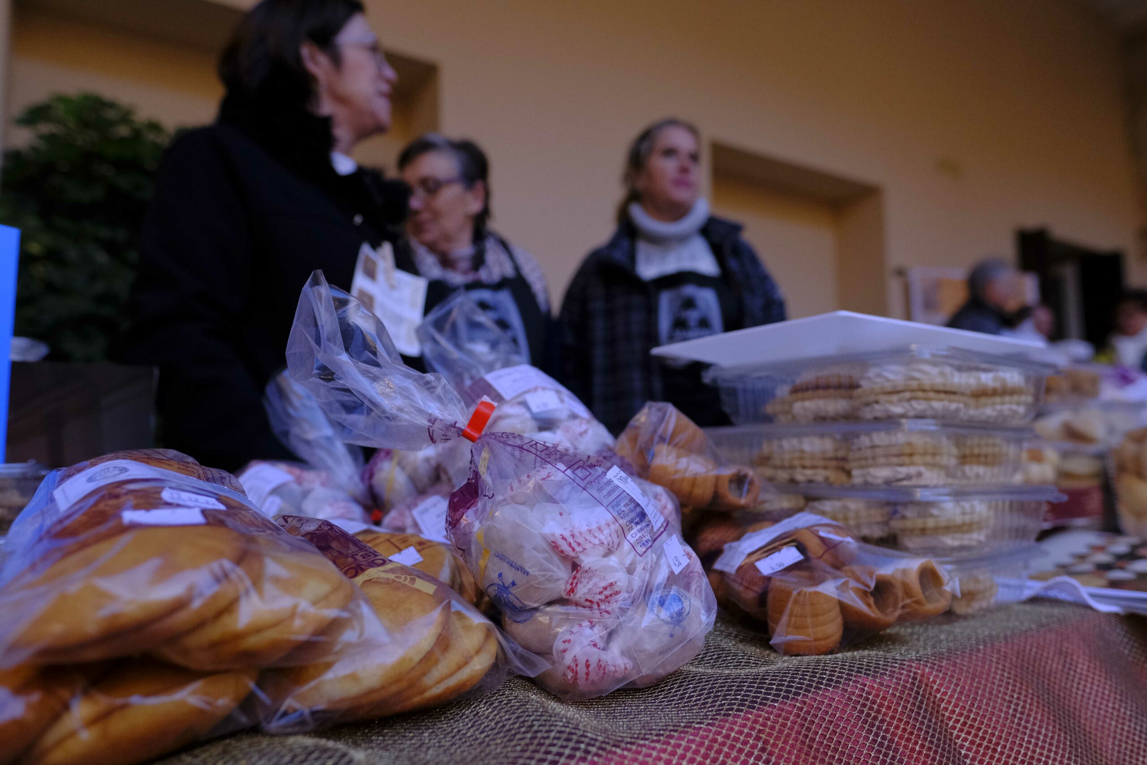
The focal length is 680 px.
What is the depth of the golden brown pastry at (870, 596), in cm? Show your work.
Endpoints: (870, 565), (870, 631)
Real span ≈ 6.7 cm
Span in pixels = 631 − 565 = 66 px
Distance from the camera = focal length × real span ÷ span in pixels = 680 × 6.7 ÷ 66 = 69.0 cm
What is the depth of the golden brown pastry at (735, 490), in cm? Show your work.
Endpoints: (715, 487), (760, 487)
Real span ≈ 5.4 cm
Span in pixels = 760 − 715 = 45 px
Distance from the camera = focal length × real span ÷ span in pixels = 680 × 5.4 ÷ 45 = 81.6 cm
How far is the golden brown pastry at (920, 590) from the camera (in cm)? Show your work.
Endpoints: (924, 559), (924, 619)
Real span ≈ 6.4 cm
Span in pixels = 619 − 559 = 60 px
Distance from the camera = focal length × real span ÷ span in pixels = 680 × 6.4 ÷ 60 = 72.5 cm
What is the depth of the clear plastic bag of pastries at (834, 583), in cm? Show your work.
Endpoints: (713, 565), (954, 596)
Real span ≈ 25.6 cm
Span in pixels = √((954 − 713)² + (596 − 565)²) = 243 px
Distance from the camera = focal length × real span ÷ span in pixels = 680 × 25.6 ÷ 243 = 71.6 cm
